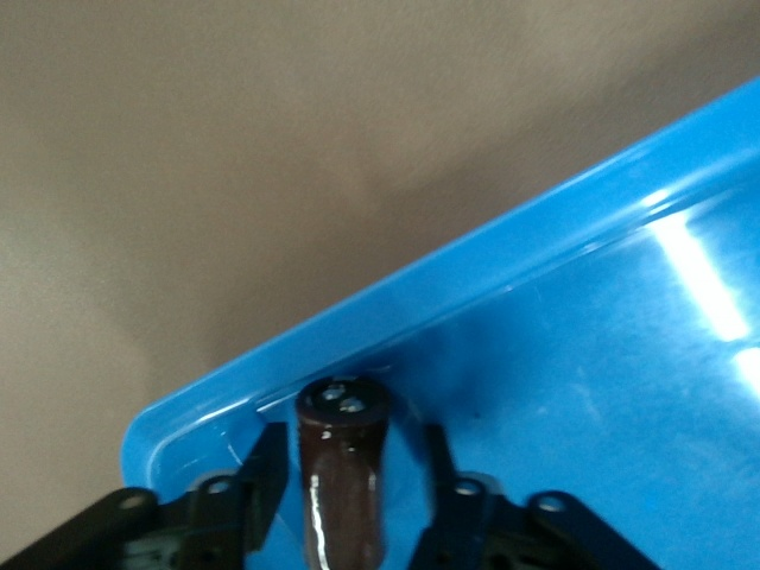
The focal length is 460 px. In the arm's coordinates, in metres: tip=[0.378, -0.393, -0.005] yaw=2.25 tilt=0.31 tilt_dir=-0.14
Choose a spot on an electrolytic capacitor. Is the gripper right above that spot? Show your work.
Electrolytic capacitor: pixel (342, 476)
Where the gripper would land: (354, 463)
Offset right in the picture ≈ 0.005 m (measured parallel to the ground, though from here the point appears left of the landing spot)
Offset up in the picture ≈ 0.018 m (measured parallel to the ground, though from here the point appears below the landing spot)
Picture right, in the arm's axes = (cos(yaw), sin(yaw)) = (cos(2.25), sin(2.25)) = (-0.628, 0.778)
Picture up, in the arm's axes = (-sin(yaw), cos(yaw)) = (-0.778, -0.628)
Move = offset right × picture right + offset up × picture up = 0.005 × (-0.628, 0.778) + 0.018 × (-0.778, -0.628) = (-0.017, -0.007) m
New position = tip + move = (0.378, -0.393) + (-0.017, -0.007) = (0.361, -0.400) m
Length of the move = √((-0.017)² + (-0.007)²) = 0.018 m
Lined up (within 0.02 m)? 0.018 < 0.02, so yes
